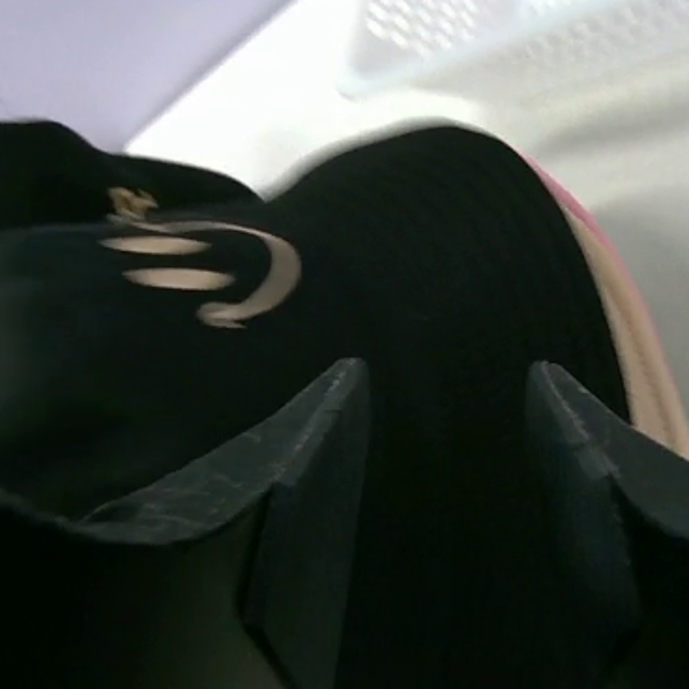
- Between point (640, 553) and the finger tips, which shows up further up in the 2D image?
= the finger tips
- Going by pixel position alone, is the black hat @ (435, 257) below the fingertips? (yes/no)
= no
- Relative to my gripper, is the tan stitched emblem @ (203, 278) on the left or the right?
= left
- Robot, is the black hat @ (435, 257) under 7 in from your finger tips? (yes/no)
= yes
